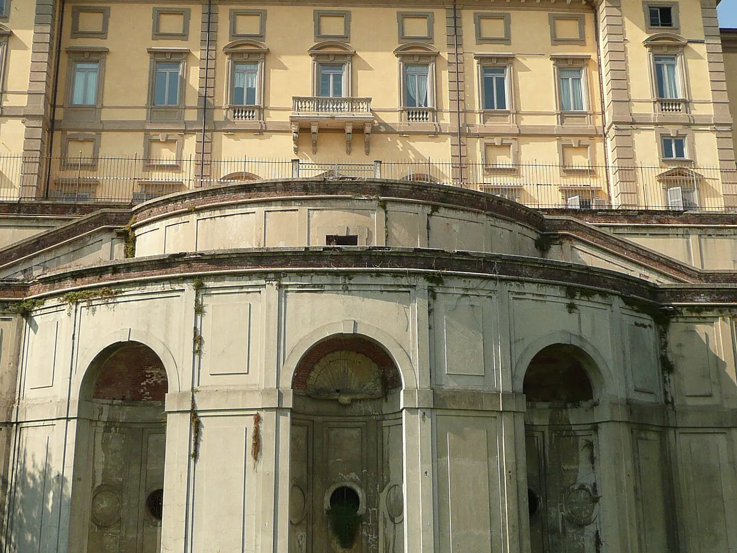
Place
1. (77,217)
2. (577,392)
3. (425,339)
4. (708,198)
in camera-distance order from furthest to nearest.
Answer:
(708,198), (77,217), (577,392), (425,339)

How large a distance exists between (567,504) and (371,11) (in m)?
26.2

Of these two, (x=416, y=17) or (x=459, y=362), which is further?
(x=416, y=17)

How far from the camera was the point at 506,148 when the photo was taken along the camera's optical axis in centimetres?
4178

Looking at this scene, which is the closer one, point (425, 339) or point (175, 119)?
point (425, 339)

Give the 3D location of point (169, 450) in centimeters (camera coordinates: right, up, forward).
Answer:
(-456, -399, 2103)

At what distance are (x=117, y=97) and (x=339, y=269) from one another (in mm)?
23738

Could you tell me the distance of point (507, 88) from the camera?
42.4 metres

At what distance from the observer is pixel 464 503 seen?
20676 mm

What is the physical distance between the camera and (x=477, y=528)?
2062 centimetres

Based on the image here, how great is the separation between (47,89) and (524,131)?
70.0ft

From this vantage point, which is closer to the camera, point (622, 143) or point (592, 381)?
point (592, 381)

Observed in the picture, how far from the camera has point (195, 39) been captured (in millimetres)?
41890

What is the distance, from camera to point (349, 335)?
2142 centimetres

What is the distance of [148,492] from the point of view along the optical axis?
955 inches

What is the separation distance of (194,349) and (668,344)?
43.9 ft

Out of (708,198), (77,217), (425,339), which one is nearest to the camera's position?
(425,339)

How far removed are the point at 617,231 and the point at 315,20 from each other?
1784cm

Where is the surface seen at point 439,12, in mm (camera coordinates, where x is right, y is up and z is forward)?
(3303, 12330, 42823)

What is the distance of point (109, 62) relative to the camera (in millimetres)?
41485

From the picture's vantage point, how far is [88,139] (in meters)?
40.5

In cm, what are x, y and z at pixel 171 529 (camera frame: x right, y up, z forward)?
(-438, -563, 2049)

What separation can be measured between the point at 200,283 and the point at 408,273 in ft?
16.2
